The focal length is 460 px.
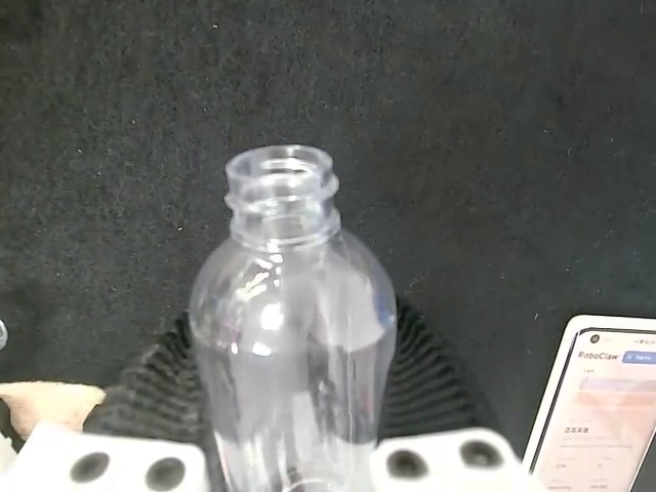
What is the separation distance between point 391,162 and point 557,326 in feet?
0.41

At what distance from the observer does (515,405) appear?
25.3 centimetres

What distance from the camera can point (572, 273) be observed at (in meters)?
0.23

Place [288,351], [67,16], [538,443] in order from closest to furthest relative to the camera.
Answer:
[288,351] < [67,16] < [538,443]

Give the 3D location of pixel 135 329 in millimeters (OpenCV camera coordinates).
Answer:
(-84, 40, 210)

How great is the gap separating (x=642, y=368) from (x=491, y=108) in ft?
0.55

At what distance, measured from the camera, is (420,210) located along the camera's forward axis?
21.1 cm

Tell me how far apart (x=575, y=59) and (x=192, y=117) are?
6.43 inches

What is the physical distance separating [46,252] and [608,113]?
25.1 cm

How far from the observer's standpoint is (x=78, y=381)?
0.21m

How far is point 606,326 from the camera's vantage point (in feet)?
0.78

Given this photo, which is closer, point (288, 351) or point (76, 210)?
point (288, 351)

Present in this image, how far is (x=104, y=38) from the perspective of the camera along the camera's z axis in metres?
0.17

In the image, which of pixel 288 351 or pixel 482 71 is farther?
pixel 482 71

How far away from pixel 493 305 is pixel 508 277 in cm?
1.6

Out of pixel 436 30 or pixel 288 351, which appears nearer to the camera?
pixel 288 351

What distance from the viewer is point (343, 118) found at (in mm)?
194

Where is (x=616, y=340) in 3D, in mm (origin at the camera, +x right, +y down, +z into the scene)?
(152, 52, 240)

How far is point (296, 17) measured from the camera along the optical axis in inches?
7.12

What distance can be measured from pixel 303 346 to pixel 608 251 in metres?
0.19

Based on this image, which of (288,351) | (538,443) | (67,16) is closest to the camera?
(288,351)

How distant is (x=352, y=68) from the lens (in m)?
0.19

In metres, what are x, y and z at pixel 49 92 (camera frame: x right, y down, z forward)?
(-0.103, -0.056, 0.177)
